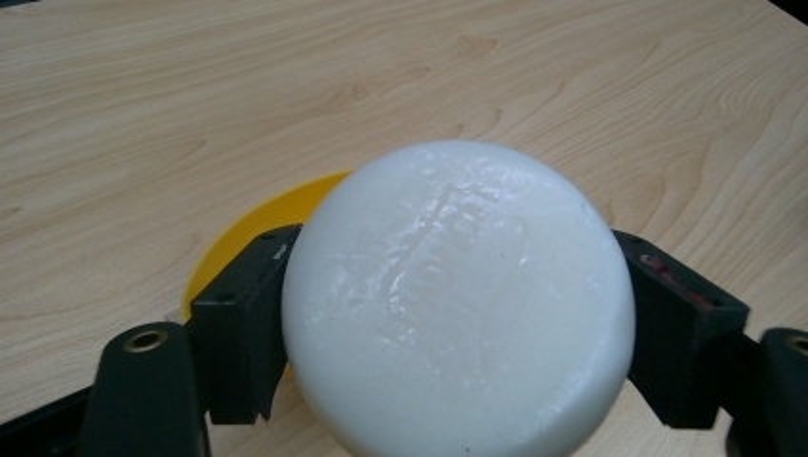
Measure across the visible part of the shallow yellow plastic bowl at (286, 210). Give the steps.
Actual size ~ 7.0 cm
Edge pixels: (184, 293), (323, 177)
Size in the image = sqrt((323 - 184)**2 + (293 - 177)**2) = 181 px
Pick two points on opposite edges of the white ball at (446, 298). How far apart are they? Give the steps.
Actual size ~ 6.2 cm
Edge pixels: (284, 298), (631, 298)
Size in the image = 631 - 284 = 347 px
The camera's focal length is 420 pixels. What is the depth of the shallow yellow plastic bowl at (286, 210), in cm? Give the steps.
Distance = focal length * actual size / size in the image = 420 * 7.0 / 181 = 16.2 cm
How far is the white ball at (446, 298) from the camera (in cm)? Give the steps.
Distance = focal length * actual size / size in the image = 420 * 6.2 / 347 = 7.5 cm
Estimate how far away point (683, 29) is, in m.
0.37
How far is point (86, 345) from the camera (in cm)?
18.8
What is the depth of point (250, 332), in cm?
6.7
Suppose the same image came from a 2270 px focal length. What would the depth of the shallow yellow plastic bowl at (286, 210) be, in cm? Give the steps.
Distance = focal length * actual size / size in the image = 2270 * 7.0 / 181 = 87.8 cm
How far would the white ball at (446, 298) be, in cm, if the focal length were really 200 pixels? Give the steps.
Distance = focal length * actual size / size in the image = 200 * 6.2 / 347 = 3.6 cm
